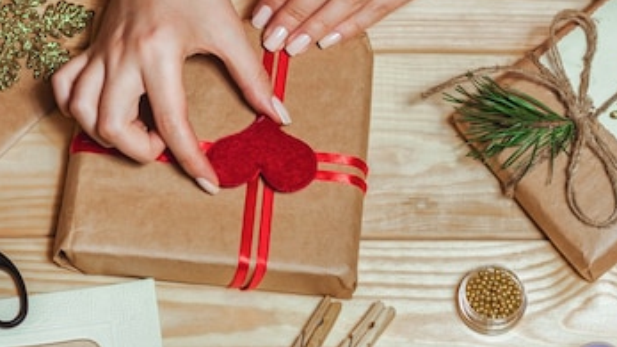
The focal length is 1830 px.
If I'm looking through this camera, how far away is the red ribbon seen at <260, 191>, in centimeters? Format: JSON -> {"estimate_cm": 105.9}
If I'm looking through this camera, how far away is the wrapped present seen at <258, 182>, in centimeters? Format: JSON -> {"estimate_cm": 106.0}
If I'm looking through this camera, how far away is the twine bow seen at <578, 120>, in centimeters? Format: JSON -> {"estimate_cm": 106.9}
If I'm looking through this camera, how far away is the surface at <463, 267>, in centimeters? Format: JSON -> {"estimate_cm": 106.9}
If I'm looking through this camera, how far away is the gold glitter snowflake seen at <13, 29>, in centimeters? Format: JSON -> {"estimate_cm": 112.4}
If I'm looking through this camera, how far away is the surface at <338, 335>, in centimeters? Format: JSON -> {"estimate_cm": 105.3}
